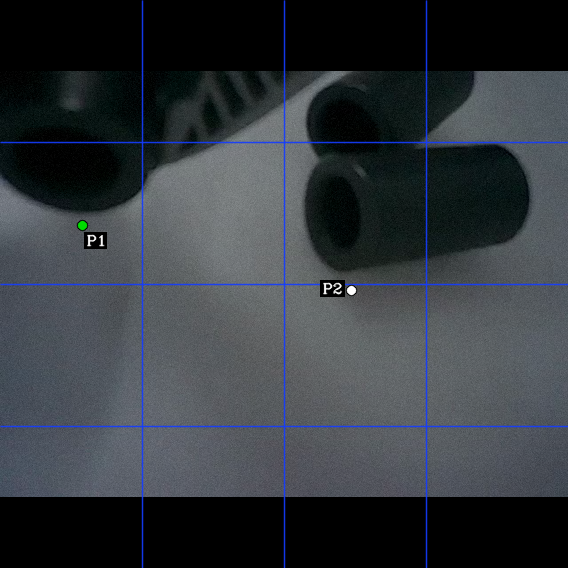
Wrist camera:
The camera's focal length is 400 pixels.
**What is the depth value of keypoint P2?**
Keypoint P2 sits 15.7 cm from the camera.

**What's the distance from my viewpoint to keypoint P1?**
Looking through the camera, keypoint P1 is about 15.1 cm away.

